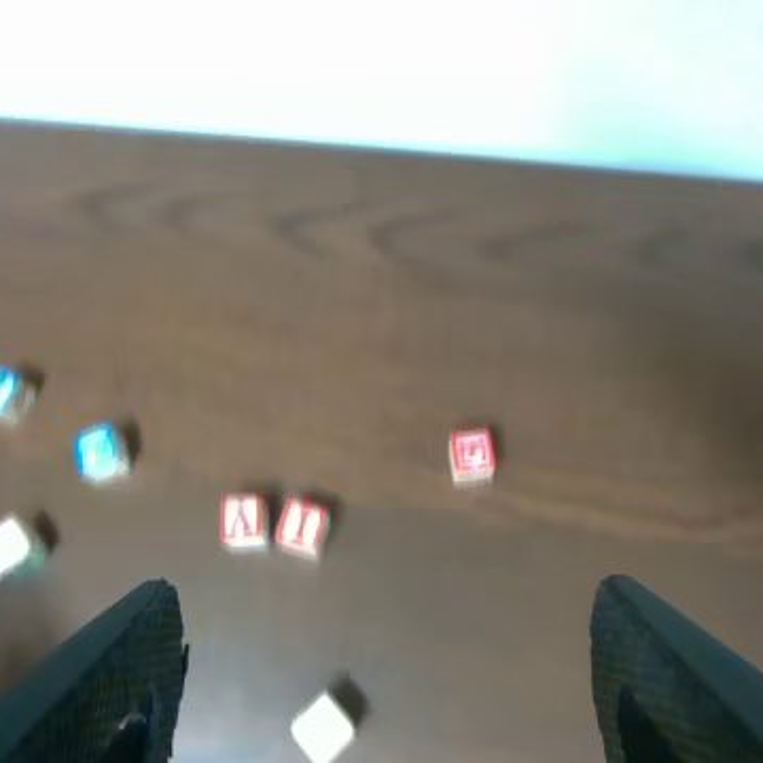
In the left-right direction, the block located at column 244, row 518 is displaced from the claw by 100 mm left.
Counting only the direction the gripper points, the block located at column 244, row 518 is ahead of the jaw tips by 347 mm.
